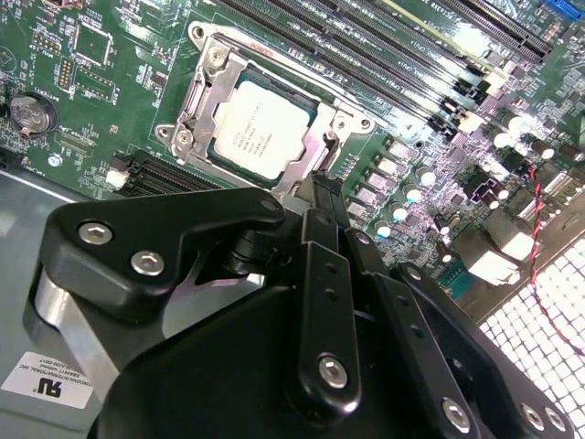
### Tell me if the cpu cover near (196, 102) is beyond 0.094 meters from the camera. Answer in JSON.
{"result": true}

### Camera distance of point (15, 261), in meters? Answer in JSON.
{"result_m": 0.171}

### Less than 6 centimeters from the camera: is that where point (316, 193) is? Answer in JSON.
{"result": false}

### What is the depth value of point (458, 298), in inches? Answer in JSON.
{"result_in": 9.3}

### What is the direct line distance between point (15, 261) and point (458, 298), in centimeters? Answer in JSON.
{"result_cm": 25.2}

